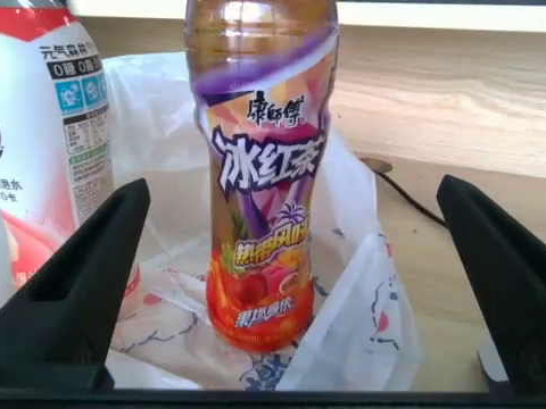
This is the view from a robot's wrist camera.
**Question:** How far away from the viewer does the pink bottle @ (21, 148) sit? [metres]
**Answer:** About 0.146 m.

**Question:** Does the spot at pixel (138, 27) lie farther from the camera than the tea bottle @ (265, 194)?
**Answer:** Yes.

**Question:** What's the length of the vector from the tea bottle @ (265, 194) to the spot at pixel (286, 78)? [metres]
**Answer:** About 0.046 m.

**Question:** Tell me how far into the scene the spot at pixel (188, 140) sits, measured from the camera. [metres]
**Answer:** About 0.304 m.

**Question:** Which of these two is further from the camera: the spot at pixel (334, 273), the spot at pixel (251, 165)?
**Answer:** The spot at pixel (334, 273).

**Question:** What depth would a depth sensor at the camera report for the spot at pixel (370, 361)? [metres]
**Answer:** About 0.190 m.

